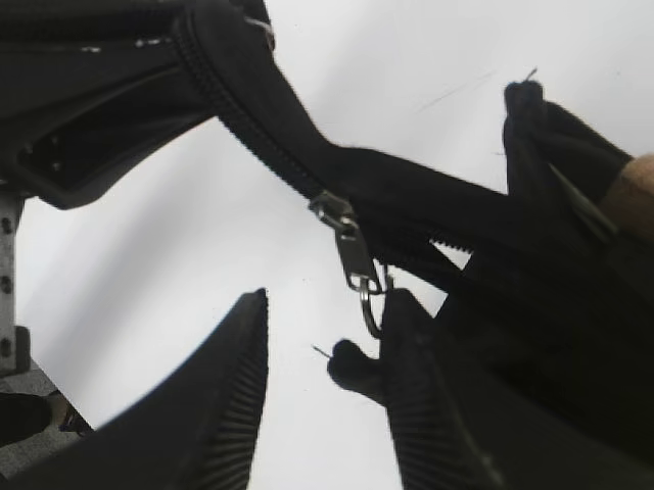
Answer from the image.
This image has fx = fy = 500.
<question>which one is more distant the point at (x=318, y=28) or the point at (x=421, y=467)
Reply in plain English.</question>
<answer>Of the pair the point at (x=318, y=28) and the point at (x=421, y=467), the one farther out is the point at (x=318, y=28).</answer>
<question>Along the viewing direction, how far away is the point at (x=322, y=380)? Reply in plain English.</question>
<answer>The point at (x=322, y=380) appears at a camera distance of 32.5 cm.</answer>
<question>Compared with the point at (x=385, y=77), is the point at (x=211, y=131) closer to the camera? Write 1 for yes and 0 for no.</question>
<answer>0</answer>
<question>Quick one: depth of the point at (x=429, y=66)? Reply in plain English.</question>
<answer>The point at (x=429, y=66) lies at roughly 32.6 cm from the camera.</answer>
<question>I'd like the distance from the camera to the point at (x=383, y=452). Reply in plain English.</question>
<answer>In this image, the depth of the point at (x=383, y=452) is roughly 30.5 cm.</answer>
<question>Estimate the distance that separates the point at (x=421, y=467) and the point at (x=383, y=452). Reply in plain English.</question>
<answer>The point at (x=383, y=452) lies at a distance from the point at (x=421, y=467) of about 24.4 cm.</answer>
